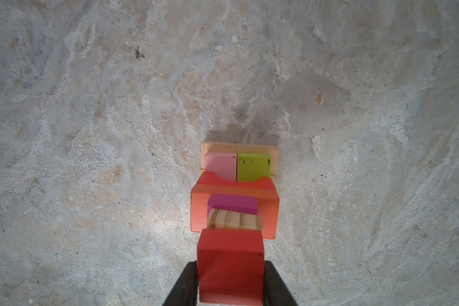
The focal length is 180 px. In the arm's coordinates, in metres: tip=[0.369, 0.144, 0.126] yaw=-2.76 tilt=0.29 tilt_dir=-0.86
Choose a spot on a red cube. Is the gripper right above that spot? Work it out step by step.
Red cube: at (230, 263)
Where the gripper would land: (226, 273)
Offset right in the image ≈ 0.003 m
Offset up in the image ≈ 0.012 m
Image right, in the arm's axes = (cos(yaw), sin(yaw)) = (cos(-2.76), sin(-2.76)) = (-0.928, -0.372)
Image up, in the arm's axes = (-sin(yaw), cos(yaw)) = (0.372, -0.928)
Move = offset right × image right + offset up × image up = 0.003 × (-0.928, -0.372) + 0.012 × (0.372, -0.928) = (0.002, -0.012) m
New position = tip + move = (0.369, 0.144) + (0.002, -0.012) = (0.371, 0.132) m
Length of the move = √(0.002² + (-0.012)²) = 0.012 m
Lined up (within 0.02 m)? 0.012 < 0.02, so yes
